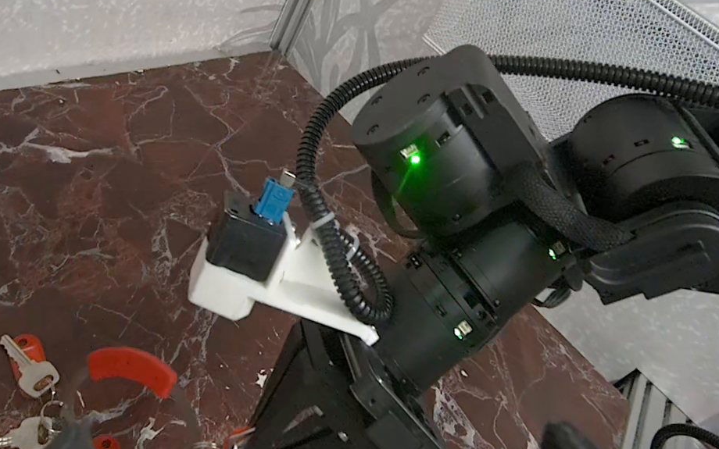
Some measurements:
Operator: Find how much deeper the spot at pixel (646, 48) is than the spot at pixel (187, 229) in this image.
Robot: 8.8cm
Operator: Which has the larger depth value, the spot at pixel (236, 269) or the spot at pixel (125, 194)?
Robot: The spot at pixel (125, 194)
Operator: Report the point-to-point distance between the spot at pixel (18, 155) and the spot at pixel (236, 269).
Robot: 38.4cm
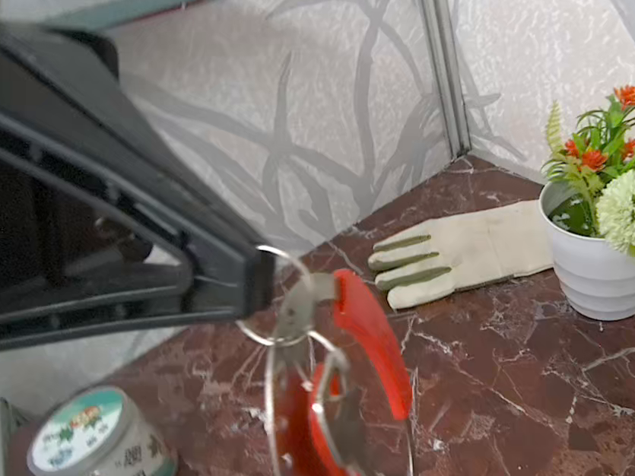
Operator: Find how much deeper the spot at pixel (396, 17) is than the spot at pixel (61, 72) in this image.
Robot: 64.6cm
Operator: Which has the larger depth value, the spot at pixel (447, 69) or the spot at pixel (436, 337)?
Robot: The spot at pixel (447, 69)
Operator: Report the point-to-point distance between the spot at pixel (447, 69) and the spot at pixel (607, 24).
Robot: 30.7cm
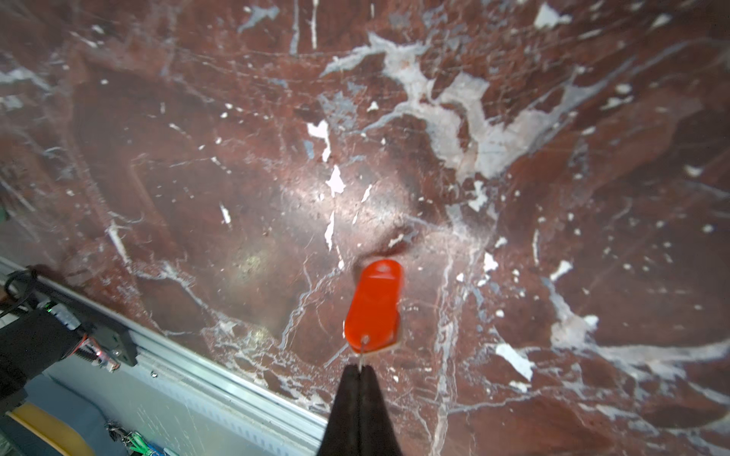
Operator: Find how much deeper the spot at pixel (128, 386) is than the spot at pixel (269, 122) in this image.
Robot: 27.3cm
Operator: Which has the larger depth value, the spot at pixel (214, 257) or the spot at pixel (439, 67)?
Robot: The spot at pixel (214, 257)
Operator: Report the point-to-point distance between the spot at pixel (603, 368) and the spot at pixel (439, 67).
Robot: 15.4cm
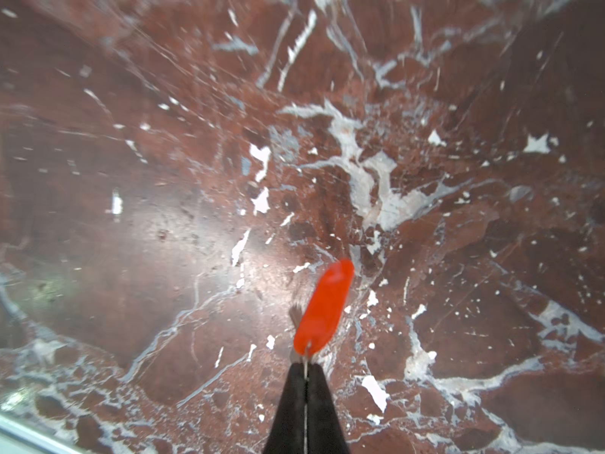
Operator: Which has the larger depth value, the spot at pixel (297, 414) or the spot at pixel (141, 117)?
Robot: The spot at pixel (141, 117)
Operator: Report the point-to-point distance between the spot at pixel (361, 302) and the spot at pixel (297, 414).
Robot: 9.0cm
